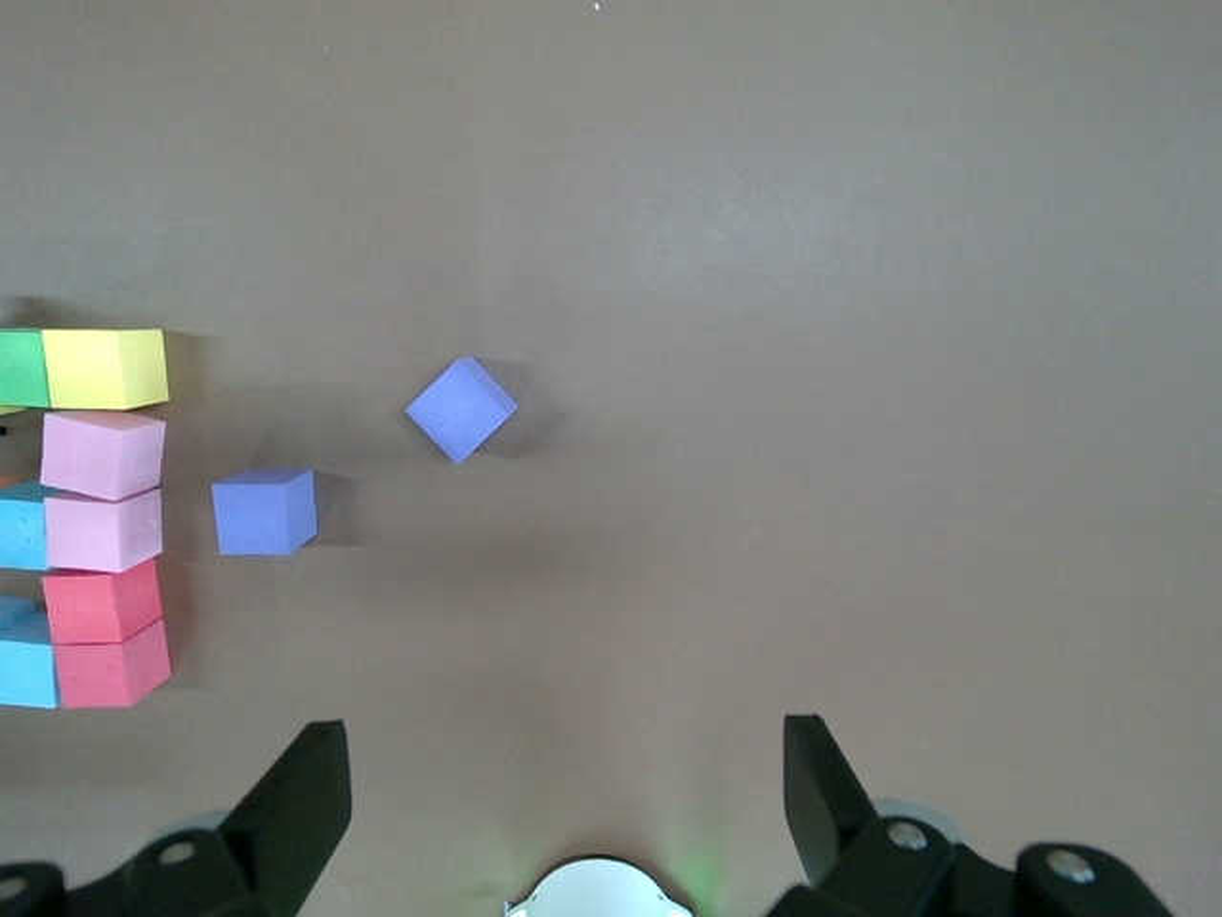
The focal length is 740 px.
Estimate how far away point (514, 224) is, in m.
0.62
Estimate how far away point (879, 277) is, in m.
0.62
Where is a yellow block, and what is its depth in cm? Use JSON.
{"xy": [100, 371], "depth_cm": 58.3}
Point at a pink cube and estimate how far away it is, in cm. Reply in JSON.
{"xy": [100, 673], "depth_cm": 63.6}
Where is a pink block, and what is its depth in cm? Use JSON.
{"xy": [100, 453], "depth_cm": 59.8}
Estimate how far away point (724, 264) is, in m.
0.62
